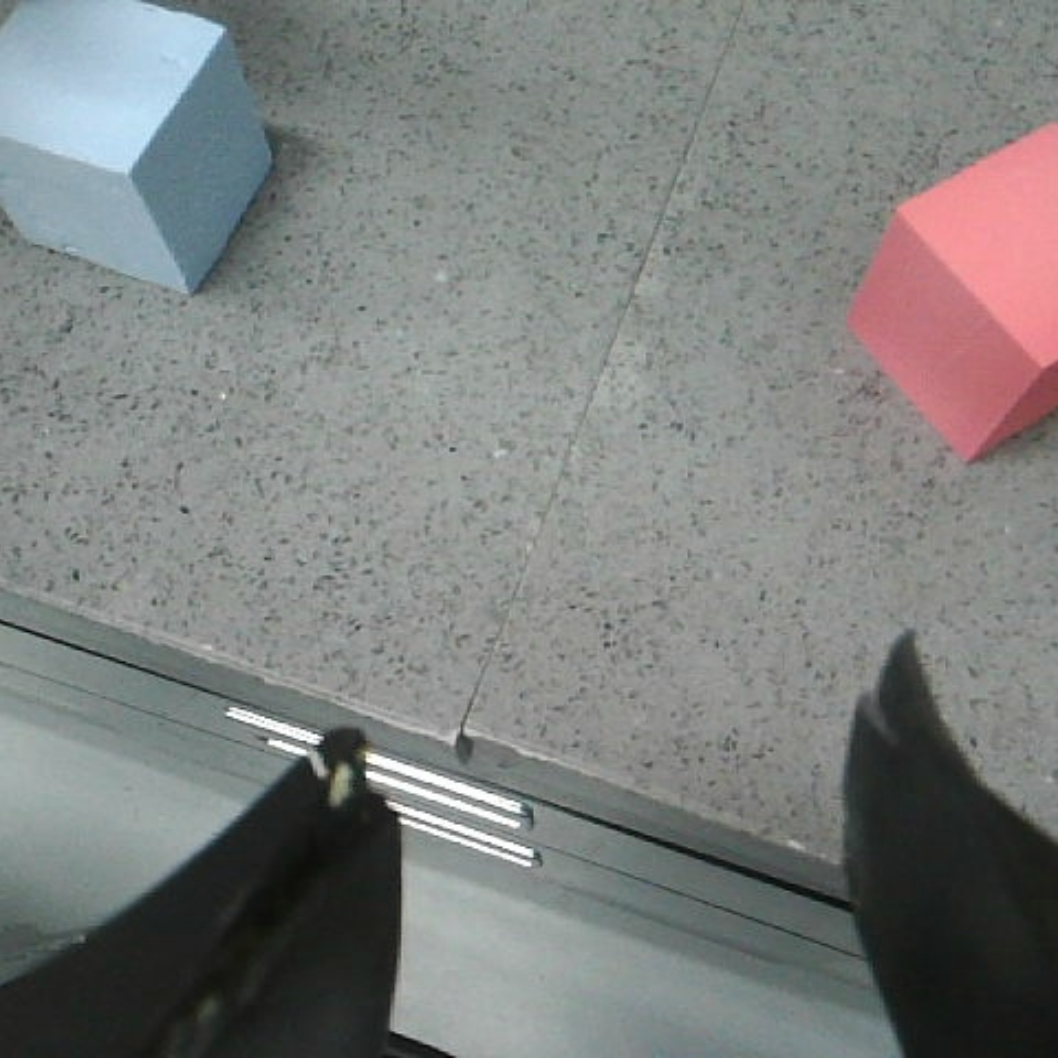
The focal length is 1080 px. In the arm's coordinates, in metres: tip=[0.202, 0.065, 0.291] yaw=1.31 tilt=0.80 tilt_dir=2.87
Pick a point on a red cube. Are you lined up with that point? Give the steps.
Red cube: at (1023, 274)
Going straight down, the gripper lands at: (610, 992)
Gap right in the picture ~ 0.115 m
Gap up in the picture ~ 0.160 m
Picture right, in the arm's axes = (cos(yaw), sin(yaw)) = (cos(1.31), sin(1.31)) = (0.258, 0.966)
Picture up, in the arm's axes = (-sin(yaw), cos(yaw)) = (-0.966, 0.258)
Move = gap right * picture right + gap up * picture up = 0.115 * (0.258, 0.966) + 0.160 * (-0.966, 0.258) = (-0.125, 0.152) m
Goal = tip + move = (0.202, 0.065) + (-0.125, 0.152) = (0.077, 0.217) m
Length of the move = sqrt((-0.125)**2 + 0.152**2) = 0.197 m
Lined up (within 0.02 m)? 0.197 >= 0.02, so no
